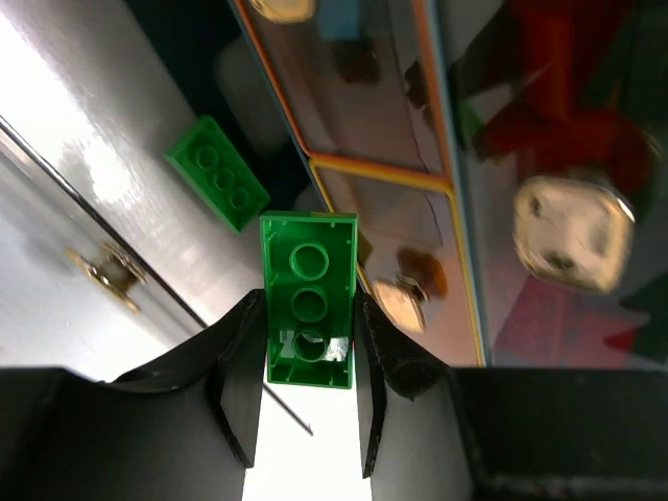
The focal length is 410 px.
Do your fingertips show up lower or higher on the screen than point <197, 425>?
higher
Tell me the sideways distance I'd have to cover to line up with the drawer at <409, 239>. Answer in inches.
right by 1.7 in
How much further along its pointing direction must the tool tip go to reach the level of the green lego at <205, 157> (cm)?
10.2 cm
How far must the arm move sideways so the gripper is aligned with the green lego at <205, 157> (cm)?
left by 6.2 cm
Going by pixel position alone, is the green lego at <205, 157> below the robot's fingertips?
no
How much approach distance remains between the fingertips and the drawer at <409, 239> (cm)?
4.2 cm
